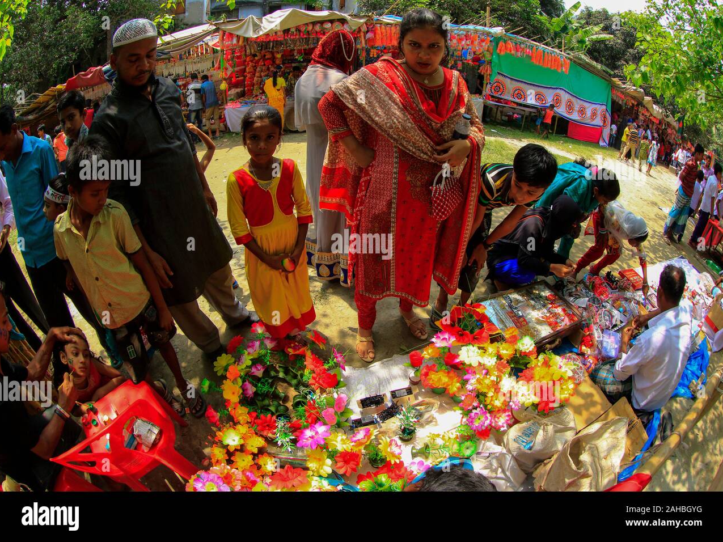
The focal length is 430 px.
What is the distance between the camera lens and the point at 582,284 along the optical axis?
3.98 metres

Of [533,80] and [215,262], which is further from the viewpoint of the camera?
[533,80]

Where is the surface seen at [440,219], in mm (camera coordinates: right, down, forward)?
(501, -324, 2736)

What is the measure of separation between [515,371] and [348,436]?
3.97ft

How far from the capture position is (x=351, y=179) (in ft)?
9.37

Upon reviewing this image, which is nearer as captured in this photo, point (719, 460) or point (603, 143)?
point (719, 460)

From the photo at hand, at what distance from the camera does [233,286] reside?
3.89 metres

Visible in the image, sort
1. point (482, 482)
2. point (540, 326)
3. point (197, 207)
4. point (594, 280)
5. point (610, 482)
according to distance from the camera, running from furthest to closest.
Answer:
point (594, 280) → point (540, 326) → point (197, 207) → point (610, 482) → point (482, 482)

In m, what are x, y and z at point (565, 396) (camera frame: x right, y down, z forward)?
(1.15, 0.70, 2.44)

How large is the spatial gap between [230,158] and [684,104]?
24.0 ft

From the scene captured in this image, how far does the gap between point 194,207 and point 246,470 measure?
1.47 metres

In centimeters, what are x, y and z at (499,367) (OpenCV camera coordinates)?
(81, 57, 254)

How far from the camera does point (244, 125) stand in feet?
7.79

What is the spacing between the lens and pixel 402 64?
8.17ft

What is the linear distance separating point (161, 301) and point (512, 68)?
43.2ft

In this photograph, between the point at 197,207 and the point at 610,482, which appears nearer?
the point at 610,482

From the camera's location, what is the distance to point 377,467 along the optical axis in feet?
7.30

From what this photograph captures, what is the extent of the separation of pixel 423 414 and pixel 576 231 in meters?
2.25

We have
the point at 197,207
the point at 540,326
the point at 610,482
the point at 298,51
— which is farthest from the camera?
the point at 298,51

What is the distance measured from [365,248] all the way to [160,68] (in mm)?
10876

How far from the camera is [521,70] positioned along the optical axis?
12.7m

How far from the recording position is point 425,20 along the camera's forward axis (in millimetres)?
2273

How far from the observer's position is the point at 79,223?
207 centimetres
